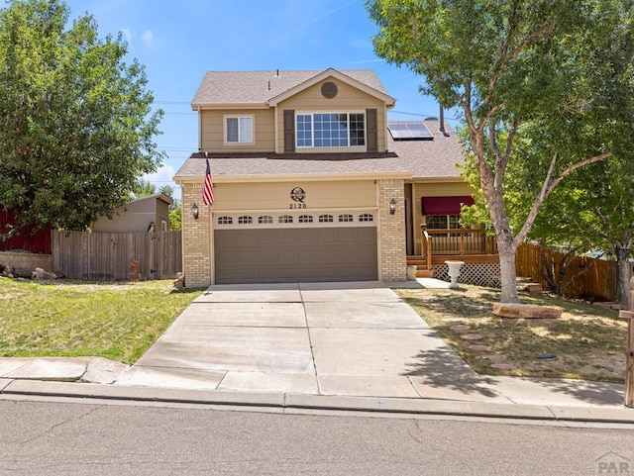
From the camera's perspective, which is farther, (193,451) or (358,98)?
(358,98)

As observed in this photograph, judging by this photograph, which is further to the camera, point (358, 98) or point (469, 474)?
point (358, 98)

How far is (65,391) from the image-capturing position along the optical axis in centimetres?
588

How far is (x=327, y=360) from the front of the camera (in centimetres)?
765

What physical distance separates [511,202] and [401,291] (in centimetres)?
473

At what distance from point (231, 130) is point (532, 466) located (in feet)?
52.8

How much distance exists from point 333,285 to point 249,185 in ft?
13.8

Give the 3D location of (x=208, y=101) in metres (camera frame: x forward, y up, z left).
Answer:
(18.05, 5.11, 4.06)

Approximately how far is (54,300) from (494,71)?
11.7 meters

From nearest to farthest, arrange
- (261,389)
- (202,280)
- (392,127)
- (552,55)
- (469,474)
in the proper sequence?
(469,474) < (261,389) < (552,55) < (202,280) < (392,127)

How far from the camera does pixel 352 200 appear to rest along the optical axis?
15781 millimetres

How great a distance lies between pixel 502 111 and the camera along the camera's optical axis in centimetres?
1084

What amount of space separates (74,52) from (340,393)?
19637 millimetres

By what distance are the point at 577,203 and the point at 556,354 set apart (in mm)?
7323

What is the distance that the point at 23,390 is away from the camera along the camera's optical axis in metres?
5.84

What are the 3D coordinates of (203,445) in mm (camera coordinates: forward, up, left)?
(4480, -1931, 1053)

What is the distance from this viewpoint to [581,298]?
17.5 m

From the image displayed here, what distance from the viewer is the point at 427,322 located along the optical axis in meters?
10.4

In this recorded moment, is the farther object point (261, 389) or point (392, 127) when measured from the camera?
point (392, 127)

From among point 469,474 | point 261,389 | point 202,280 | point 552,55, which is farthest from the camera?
point 202,280

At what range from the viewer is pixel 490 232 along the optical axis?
16.1 m

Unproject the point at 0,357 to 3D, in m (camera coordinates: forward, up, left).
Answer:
(7.04, -1.75, 4.62)

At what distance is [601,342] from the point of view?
29.3 ft
